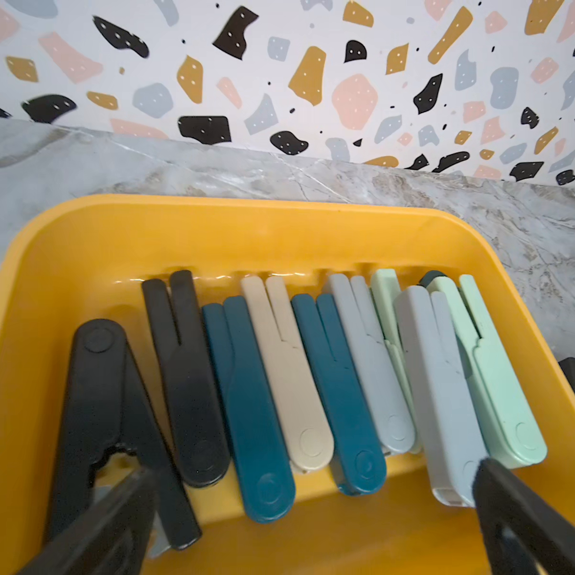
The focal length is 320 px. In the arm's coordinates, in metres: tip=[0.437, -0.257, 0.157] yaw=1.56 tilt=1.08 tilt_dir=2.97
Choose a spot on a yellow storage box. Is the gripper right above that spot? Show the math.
Yellow storage box: at (252, 209)
Where the gripper would land: (256, 504)
Error right in the picture ≈ -0.024 m
Error up in the picture ≈ 0.168 m
Picture right, in the arm's axes = (cos(yaw), sin(yaw)) = (cos(1.56), sin(1.56)) = (0.011, 1.000)
Picture up, in the arm's axes = (-sin(yaw), cos(yaw)) = (-1.000, 0.011)
Move = error right · picture right + error up · picture up = -0.024 · (0.011, 1.000) + 0.168 · (-1.000, 0.011) = (-0.168, -0.022) m
Goal = tip + move = (0.437, -0.257) + (-0.168, -0.022) = (0.269, -0.279) m
Length of the move = √((-0.168)² + (-0.022)²) = 0.169 m
Lined up (within 0.02 m)? 0.169 ≥ 0.02, so no
